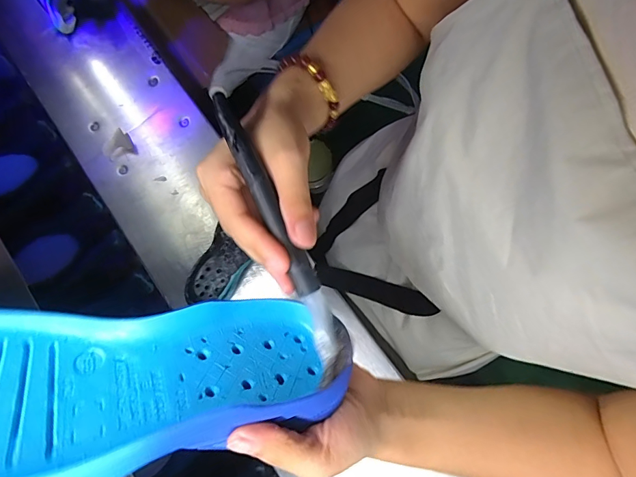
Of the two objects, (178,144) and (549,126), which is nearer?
(549,126)

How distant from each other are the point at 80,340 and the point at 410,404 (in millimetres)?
201

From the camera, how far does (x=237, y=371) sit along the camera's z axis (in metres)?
0.222

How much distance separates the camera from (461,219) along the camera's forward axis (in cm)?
26.2

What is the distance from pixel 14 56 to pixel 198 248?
55.4cm

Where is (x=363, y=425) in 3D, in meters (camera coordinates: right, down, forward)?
(0.025, 0.105, 0.227)

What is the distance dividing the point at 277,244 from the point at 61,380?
0.128m

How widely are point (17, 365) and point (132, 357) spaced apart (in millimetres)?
54

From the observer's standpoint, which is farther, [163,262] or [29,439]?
[163,262]

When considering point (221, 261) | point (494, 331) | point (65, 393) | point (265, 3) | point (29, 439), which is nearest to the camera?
point (29, 439)

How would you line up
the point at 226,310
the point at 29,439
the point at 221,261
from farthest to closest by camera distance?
the point at 221,261 > the point at 226,310 > the point at 29,439

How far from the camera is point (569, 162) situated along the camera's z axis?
0.595ft

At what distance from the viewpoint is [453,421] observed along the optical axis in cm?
26.5

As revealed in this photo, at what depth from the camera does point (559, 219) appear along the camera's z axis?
0.620 feet

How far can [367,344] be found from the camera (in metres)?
0.636

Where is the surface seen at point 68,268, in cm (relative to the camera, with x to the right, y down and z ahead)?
(-46.3, 5.6, 70.3)

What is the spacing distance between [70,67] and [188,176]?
0.344 metres

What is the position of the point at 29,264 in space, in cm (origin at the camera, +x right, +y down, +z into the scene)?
(-52.5, 4.8, 68.4)

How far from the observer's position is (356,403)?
0.780 ft

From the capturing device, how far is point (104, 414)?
0.600 feet

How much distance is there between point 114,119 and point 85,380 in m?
0.671

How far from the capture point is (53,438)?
168mm

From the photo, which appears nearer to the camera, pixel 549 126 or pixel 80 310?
pixel 549 126
